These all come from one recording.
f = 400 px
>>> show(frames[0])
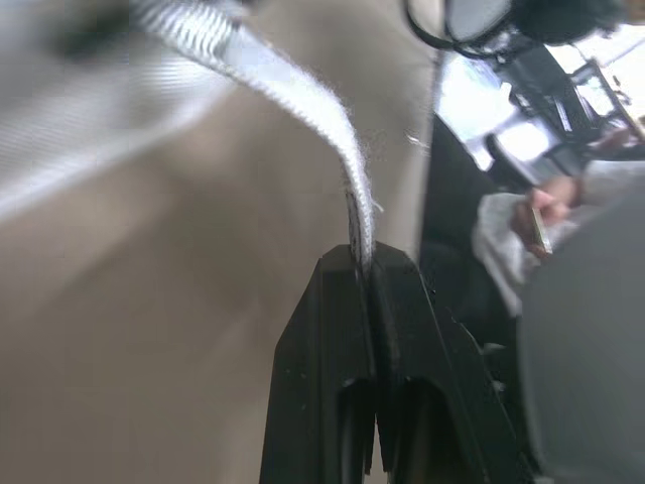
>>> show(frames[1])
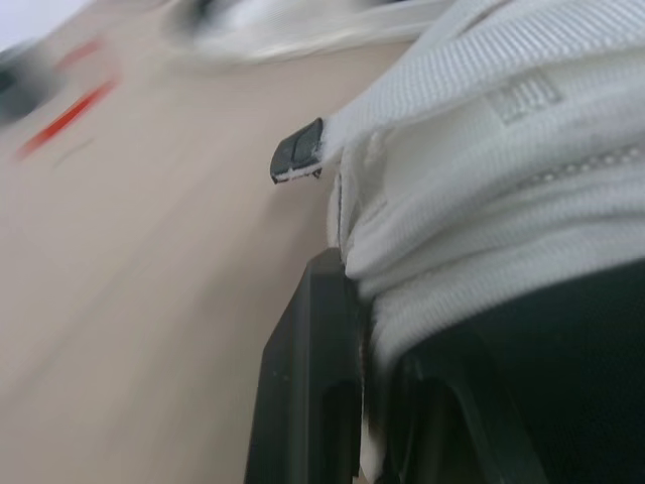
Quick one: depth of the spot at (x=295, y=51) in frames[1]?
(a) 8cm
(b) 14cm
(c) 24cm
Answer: c
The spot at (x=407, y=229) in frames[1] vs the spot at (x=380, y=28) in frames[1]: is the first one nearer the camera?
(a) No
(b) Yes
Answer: b
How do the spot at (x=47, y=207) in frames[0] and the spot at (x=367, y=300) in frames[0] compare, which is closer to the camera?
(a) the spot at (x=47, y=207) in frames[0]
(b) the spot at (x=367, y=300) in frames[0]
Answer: b
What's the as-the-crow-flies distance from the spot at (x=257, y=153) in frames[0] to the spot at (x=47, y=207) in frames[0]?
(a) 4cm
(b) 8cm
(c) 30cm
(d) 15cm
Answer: b
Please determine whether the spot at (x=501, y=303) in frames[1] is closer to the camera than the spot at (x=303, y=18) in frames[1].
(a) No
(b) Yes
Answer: b
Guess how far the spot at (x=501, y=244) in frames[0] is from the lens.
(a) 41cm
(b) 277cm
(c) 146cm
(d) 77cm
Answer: d
